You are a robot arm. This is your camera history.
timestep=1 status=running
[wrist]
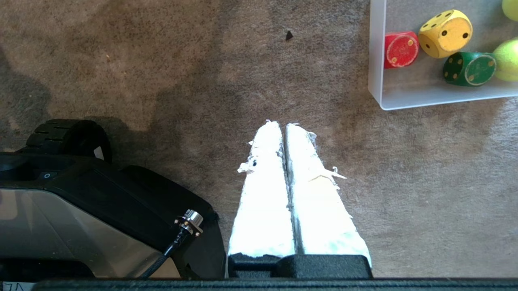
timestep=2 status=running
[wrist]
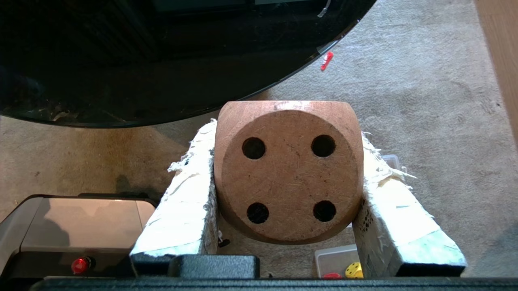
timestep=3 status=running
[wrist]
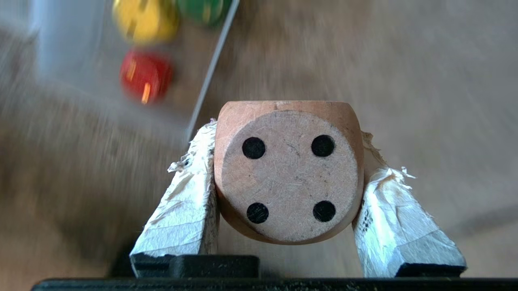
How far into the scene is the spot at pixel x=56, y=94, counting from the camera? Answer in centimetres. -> 39.3 cm
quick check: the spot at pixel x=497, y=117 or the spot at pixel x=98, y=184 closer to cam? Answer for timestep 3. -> the spot at pixel x=497, y=117
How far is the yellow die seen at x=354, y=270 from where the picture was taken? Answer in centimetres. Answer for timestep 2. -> 65.8 cm
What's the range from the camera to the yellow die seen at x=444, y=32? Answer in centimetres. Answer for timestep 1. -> 36.3 cm
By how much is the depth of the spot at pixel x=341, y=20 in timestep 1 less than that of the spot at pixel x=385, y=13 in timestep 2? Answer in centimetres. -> 41.8 cm
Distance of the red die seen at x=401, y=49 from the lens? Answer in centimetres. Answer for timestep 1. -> 36.9 cm
